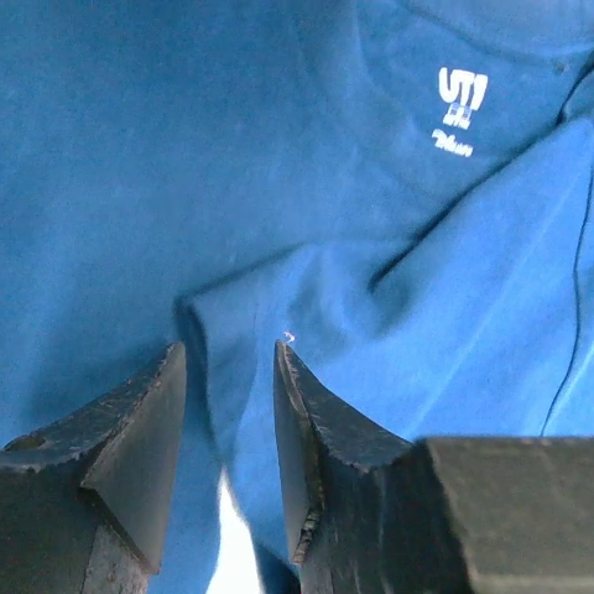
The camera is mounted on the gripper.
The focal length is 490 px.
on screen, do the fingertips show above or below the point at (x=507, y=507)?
The fingertips appear above the point at (x=507, y=507) in the photo.
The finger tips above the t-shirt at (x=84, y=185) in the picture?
No.
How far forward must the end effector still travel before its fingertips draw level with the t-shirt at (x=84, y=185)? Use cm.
Looks like 3.4cm.
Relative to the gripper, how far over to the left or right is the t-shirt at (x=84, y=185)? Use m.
Approximately 0.042m left.
